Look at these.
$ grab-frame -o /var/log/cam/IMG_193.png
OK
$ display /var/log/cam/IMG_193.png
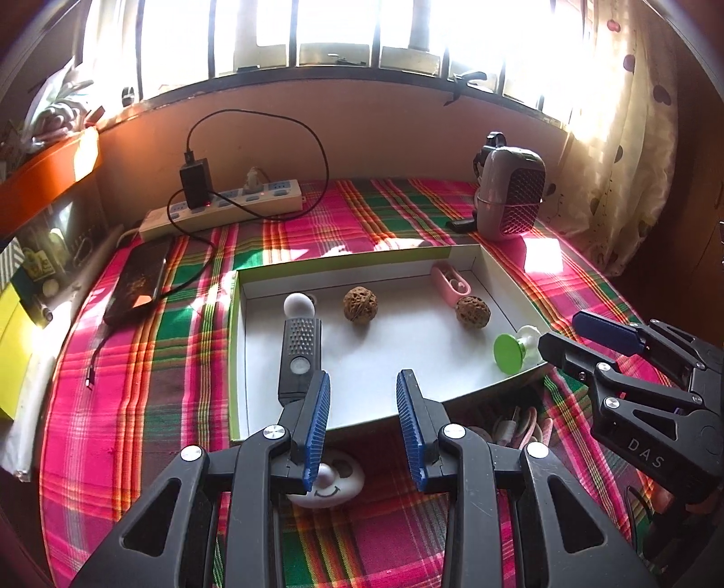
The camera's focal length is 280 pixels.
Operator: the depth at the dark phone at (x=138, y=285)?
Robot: Looks like 9.2 inches.
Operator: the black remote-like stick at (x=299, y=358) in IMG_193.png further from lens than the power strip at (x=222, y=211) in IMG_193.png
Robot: No.
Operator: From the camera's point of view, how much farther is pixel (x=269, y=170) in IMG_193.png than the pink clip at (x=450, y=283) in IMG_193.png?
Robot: Close to 6.8 inches.
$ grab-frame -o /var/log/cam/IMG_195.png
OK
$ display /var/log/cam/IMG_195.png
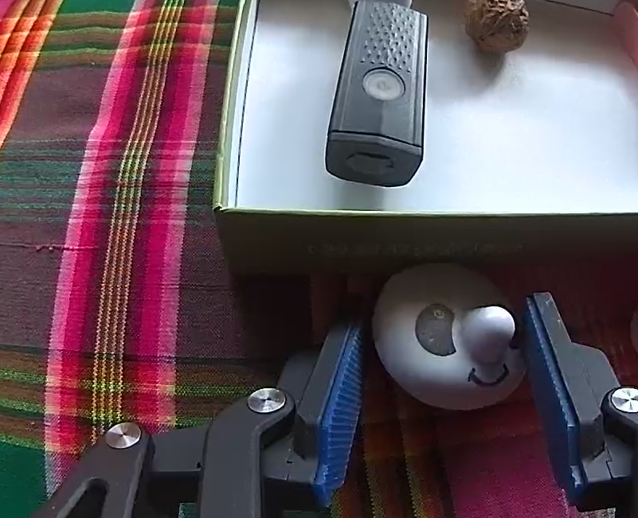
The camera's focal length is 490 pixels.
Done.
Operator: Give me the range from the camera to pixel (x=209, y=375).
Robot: Looks like 4.9 inches.
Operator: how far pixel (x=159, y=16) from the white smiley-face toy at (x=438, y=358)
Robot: They're about 6.4 inches apart.
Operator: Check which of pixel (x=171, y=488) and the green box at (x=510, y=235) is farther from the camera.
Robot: It's the green box at (x=510, y=235).
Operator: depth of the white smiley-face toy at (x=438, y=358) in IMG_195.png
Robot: 4.4 inches.
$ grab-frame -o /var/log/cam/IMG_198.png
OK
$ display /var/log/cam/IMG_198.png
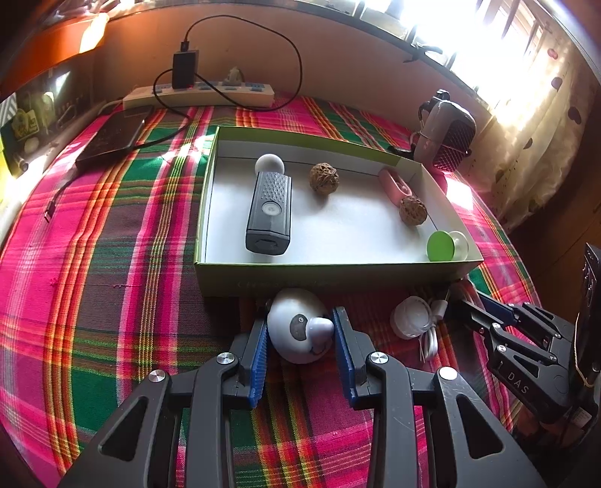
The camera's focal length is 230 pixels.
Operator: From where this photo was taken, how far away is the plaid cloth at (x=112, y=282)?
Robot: About 4.4 inches from the camera.
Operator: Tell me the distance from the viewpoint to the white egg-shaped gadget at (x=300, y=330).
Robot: It's 4.1 inches away.
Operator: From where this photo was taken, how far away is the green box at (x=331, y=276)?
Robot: Roughly 5.0 inches.
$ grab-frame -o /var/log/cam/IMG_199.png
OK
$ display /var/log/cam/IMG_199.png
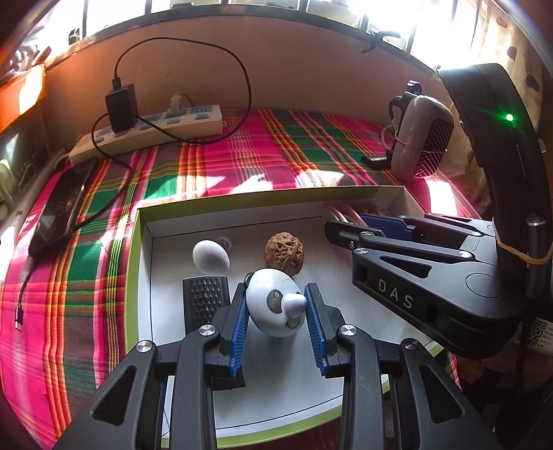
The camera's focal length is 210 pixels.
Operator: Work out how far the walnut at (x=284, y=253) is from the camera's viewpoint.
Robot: Depth: 5.3 inches.
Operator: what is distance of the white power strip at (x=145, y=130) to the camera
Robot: It's roughly 8.9 inches from the lens.
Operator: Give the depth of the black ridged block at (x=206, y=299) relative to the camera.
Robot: Maybe 4.3 inches.
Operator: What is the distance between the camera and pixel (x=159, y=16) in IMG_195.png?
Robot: Around 6.8 inches.
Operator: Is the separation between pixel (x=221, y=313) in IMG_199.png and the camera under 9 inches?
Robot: Yes.
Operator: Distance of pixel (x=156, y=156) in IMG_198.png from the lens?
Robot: 7.4 inches.
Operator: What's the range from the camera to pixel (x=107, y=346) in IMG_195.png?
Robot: Roughly 4.9 inches from the viewpoint.
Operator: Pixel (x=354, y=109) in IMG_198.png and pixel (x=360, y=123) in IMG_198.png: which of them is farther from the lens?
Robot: It would be pixel (x=354, y=109) in IMG_198.png.
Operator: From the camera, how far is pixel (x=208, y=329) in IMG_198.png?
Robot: It's about 4.6 inches away.
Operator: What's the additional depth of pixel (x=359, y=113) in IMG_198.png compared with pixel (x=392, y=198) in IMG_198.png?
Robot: About 7.9 inches.
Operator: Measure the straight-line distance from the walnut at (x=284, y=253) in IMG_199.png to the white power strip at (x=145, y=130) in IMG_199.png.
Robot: The distance is about 10.2 inches.
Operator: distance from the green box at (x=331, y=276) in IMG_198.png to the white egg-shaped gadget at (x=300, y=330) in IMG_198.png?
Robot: approx 1.5 inches
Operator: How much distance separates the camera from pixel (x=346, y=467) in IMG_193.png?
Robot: It's 5.3 inches away.
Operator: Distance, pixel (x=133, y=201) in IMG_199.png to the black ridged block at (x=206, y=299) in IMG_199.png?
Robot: 5.5 inches or so.
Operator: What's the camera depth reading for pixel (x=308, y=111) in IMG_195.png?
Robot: The camera is 6.2 inches from pixel (x=308, y=111) in IMG_195.png.
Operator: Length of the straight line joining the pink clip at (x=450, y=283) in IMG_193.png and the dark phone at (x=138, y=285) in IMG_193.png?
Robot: 13.0 inches or so.
